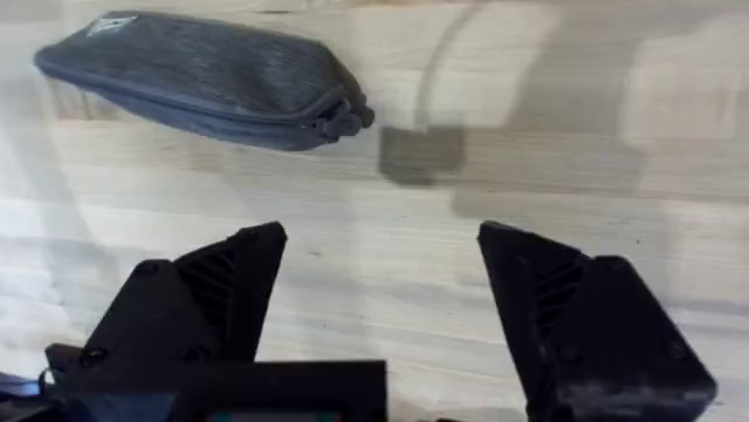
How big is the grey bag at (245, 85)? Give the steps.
Physical span ≈ 24.5 cm
Opposite edges: (47, 47), (369, 109)
Span in pixels = √((369 − 47)² + (109 − 47)²) = 328 px
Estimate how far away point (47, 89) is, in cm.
41.9
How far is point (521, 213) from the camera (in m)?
0.34
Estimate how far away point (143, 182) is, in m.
0.43
